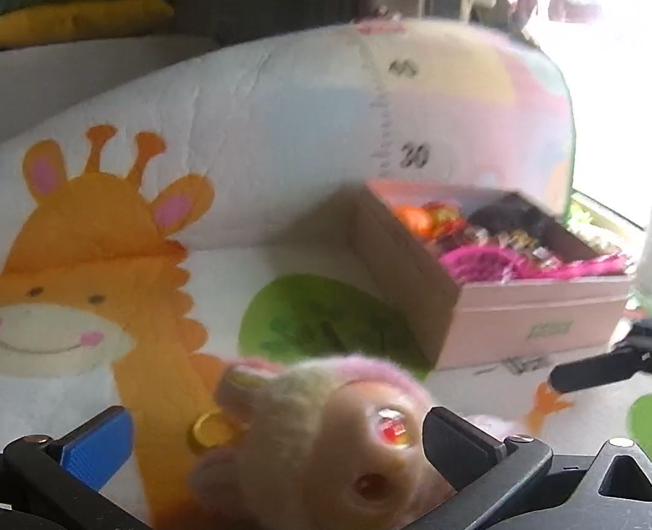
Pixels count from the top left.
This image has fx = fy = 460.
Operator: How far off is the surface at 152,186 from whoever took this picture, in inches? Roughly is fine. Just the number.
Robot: 15
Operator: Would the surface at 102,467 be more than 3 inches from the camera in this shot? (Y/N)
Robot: Y.
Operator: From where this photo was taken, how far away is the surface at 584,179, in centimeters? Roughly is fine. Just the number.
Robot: 224
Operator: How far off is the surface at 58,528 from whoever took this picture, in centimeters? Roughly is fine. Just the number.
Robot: 6
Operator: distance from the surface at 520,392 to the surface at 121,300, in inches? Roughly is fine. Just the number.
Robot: 12
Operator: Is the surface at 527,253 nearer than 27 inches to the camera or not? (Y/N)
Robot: Y.
